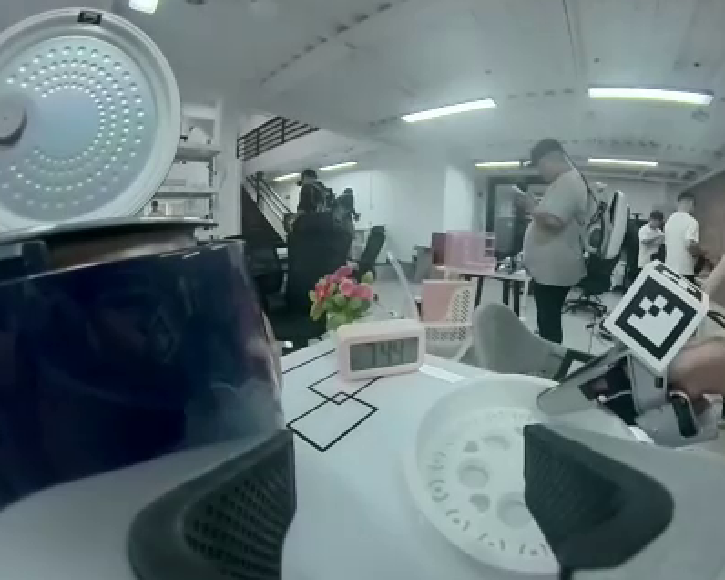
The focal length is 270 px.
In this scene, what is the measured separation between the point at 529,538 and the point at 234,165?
12.028ft

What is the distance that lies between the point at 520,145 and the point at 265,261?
4934 millimetres

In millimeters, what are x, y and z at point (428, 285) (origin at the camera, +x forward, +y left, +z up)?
(1275, -313, 23)

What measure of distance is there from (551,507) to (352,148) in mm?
5816

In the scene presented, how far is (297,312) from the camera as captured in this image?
1.900 m

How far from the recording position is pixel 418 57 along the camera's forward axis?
232.5cm

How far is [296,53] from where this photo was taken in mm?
2374

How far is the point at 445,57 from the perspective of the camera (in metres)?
2.252

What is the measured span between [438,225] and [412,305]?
13.426ft

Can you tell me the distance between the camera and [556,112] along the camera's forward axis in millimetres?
2850

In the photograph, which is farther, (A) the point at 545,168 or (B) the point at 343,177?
(B) the point at 343,177

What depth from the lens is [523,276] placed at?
5.197ft

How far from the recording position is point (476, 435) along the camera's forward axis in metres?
0.247

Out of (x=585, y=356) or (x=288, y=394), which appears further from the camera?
(x=585, y=356)

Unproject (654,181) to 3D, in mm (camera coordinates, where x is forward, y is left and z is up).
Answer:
(3336, -5559, 2246)

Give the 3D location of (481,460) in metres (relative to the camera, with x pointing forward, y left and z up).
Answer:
(0.221, -0.110, -0.166)

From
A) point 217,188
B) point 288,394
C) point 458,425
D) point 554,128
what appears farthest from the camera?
point 554,128

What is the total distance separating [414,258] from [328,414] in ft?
16.874

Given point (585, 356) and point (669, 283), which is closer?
point (669, 283)

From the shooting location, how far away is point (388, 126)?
170.34 inches

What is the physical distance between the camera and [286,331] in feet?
5.292

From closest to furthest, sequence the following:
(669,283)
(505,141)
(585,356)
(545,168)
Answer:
1. (669,283)
2. (585,356)
3. (545,168)
4. (505,141)

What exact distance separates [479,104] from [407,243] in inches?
118.94
